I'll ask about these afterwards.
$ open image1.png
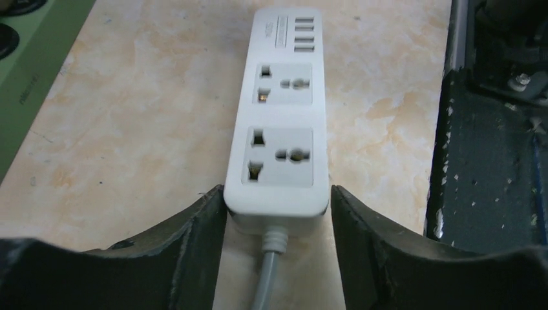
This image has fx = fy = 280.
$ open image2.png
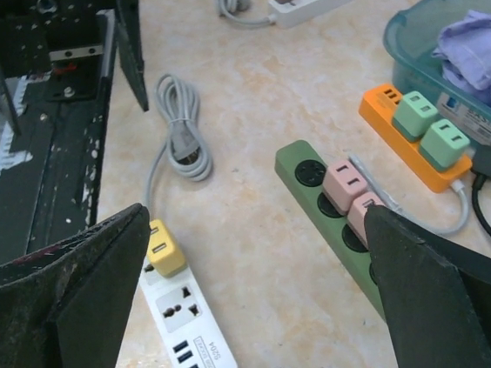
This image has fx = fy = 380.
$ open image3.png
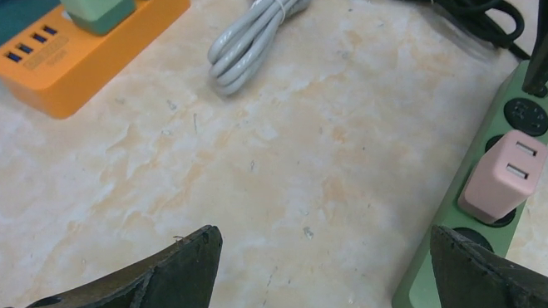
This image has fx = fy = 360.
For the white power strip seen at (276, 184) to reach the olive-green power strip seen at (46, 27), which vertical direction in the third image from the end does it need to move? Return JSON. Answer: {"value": "up"}
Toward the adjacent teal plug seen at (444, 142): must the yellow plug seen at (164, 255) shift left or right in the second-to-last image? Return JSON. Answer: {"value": "right"}
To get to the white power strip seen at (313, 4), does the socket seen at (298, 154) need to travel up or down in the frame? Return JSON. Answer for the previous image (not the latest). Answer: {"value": "up"}
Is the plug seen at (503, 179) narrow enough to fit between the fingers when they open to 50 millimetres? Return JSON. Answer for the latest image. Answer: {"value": true}
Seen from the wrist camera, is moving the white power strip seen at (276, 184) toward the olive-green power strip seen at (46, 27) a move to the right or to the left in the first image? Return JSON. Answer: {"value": "left"}
